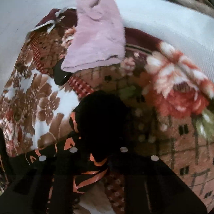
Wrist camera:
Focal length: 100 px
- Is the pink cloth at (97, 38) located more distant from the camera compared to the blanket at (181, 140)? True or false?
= True.
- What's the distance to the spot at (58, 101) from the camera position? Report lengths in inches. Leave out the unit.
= 8.5
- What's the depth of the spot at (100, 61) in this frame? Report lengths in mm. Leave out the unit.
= 189
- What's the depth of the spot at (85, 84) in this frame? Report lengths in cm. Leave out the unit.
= 19.5
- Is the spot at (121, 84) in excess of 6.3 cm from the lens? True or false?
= True.
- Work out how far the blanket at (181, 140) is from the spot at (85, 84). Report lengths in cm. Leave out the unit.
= 18.8
